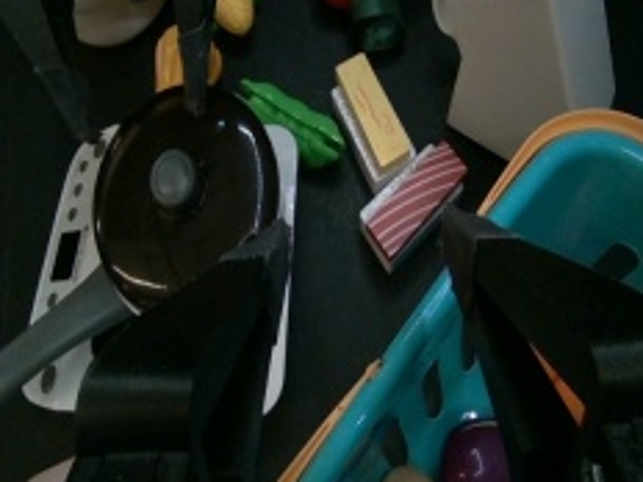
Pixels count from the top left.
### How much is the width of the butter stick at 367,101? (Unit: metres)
Something like 0.025 m.

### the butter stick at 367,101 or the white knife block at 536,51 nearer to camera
The white knife block is nearer the lens.

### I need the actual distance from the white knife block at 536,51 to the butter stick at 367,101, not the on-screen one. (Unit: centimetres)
roughly 12.9 cm

